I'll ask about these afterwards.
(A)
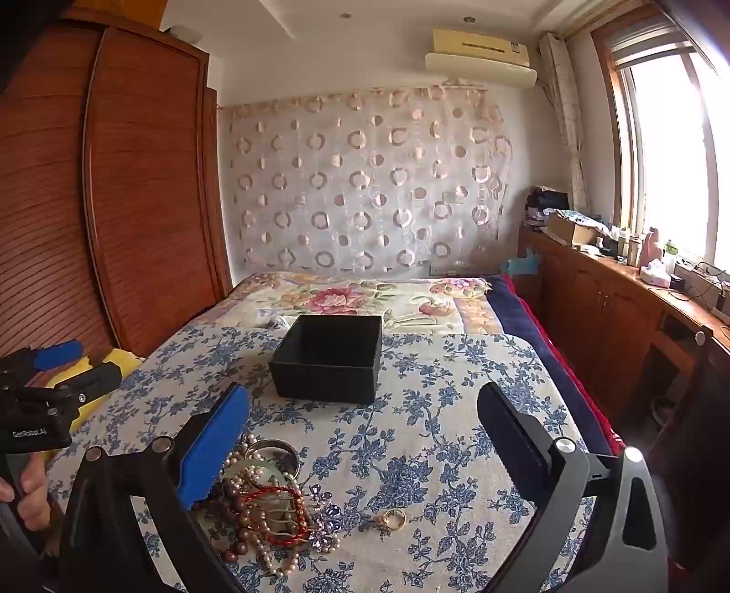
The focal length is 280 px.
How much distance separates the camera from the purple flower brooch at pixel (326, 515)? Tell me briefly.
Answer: It's 0.18 m away.
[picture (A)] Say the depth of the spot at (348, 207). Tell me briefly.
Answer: It's roughly 2.07 m from the lens.
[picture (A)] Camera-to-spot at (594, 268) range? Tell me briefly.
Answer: It's 1.09 m away.
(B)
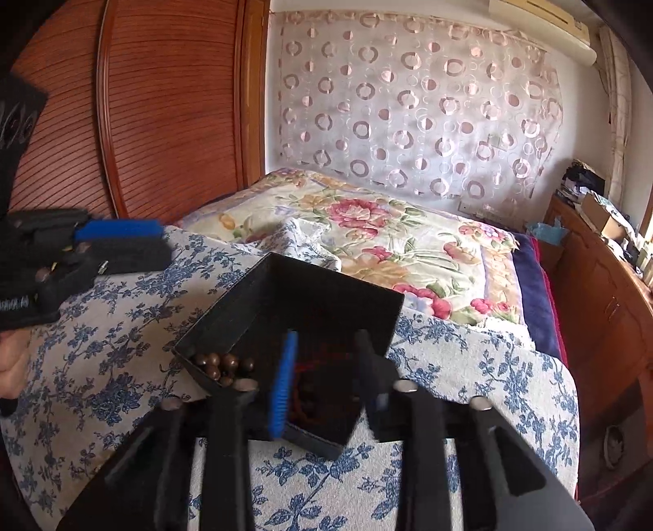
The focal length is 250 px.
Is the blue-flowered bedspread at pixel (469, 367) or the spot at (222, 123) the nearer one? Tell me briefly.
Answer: The blue-flowered bedspread at pixel (469, 367) is closest.
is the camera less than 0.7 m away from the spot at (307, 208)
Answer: nope
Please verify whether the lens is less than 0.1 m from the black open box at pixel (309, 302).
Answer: nope
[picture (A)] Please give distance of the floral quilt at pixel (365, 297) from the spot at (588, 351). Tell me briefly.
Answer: Roughly 1.24 m in a straight line.
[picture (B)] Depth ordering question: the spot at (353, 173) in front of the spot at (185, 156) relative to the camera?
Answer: nope
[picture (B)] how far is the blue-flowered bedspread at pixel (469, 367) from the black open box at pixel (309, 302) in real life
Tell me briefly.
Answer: Somewhere around 0.16 m.
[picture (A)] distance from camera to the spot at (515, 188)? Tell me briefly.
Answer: The depth is 1.84 m.
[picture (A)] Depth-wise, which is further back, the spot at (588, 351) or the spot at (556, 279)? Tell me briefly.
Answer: The more distant is the spot at (556, 279).
